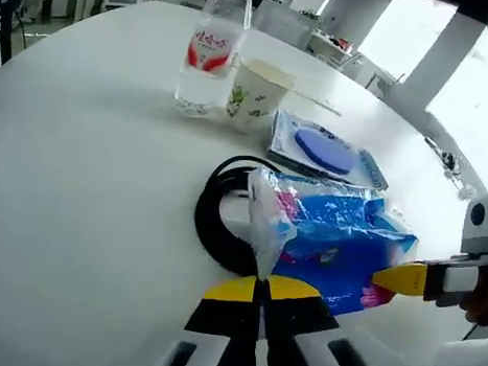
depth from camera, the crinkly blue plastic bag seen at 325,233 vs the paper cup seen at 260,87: closer
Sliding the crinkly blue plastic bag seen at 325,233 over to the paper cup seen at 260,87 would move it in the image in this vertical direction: up.
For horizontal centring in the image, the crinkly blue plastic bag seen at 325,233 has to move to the left.
